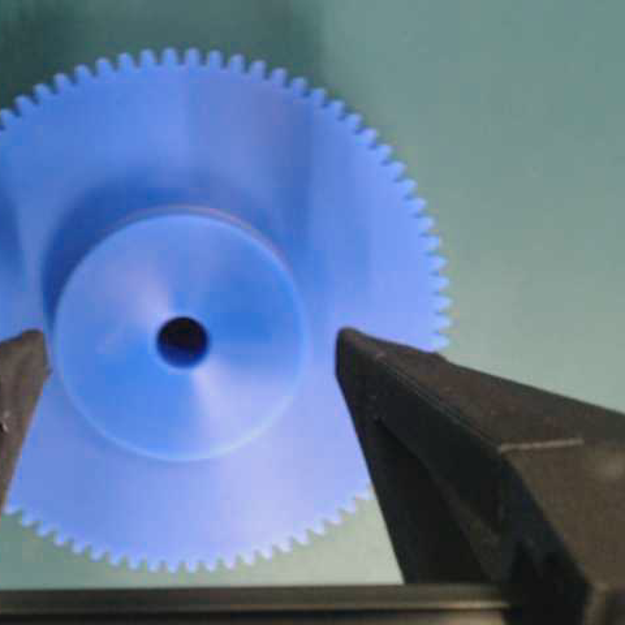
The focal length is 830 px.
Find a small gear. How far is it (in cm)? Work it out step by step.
Pixel: (179, 327)
Edges: (45, 85), (323, 524)
Size in the image = sqrt((323 - 45)^2 + (524 - 85)^2) = 520 px
True size: about 13.4 cm
Depth = focal length * true size / size in the image = 830 * 13.4 / 520 = 21.4 cm
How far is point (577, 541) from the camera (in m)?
0.086
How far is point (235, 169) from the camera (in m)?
0.200
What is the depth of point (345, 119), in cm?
20.0
